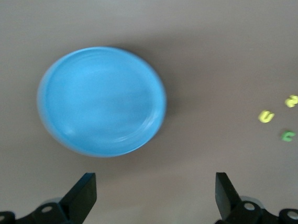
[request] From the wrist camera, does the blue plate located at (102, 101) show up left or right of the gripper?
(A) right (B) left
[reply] B
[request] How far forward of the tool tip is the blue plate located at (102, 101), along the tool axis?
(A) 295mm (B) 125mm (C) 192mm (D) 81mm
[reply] C
